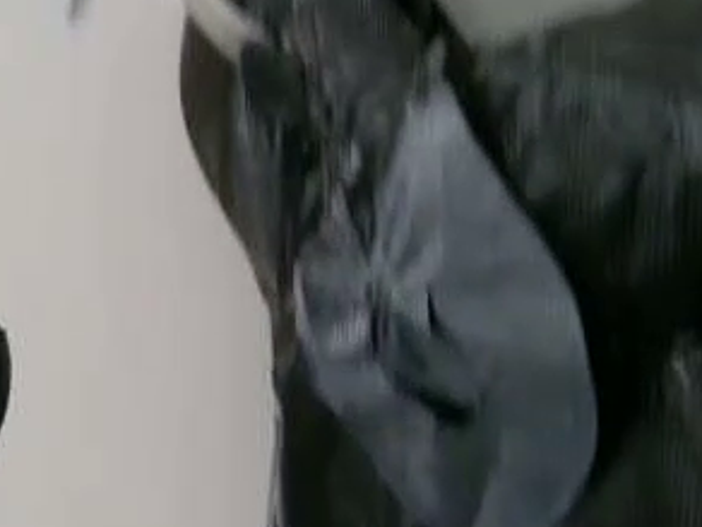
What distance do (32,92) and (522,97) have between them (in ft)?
0.596

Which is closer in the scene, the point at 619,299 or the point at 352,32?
the point at 619,299

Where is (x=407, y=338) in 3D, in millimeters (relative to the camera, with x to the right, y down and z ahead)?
(10, 10, 145)

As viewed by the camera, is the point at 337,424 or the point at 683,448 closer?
the point at 683,448

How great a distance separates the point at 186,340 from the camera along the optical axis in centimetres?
24.7

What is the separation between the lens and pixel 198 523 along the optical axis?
0.870 feet

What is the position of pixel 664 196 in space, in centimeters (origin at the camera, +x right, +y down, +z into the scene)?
(4.2, -0.7, 11.5)

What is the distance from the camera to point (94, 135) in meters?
0.245

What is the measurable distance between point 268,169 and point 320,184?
0.67 inches

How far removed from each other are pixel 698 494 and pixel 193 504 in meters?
0.181

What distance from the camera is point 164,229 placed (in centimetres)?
24.1

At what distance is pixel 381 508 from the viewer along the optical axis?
16.9cm

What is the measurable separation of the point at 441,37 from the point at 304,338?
0.174 feet

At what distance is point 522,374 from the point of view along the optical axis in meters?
0.135

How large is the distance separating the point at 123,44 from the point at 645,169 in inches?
6.46

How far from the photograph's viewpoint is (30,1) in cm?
24.3

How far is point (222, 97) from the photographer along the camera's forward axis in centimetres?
17.6

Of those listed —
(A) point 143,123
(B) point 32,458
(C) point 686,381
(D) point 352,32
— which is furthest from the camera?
(B) point 32,458

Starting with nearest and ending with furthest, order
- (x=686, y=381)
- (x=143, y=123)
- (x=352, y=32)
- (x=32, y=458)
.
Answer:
(x=686, y=381), (x=352, y=32), (x=143, y=123), (x=32, y=458)

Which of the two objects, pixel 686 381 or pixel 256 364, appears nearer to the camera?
pixel 686 381

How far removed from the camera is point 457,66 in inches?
5.58

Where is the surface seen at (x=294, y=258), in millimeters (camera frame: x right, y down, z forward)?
(-13, -1, 168)
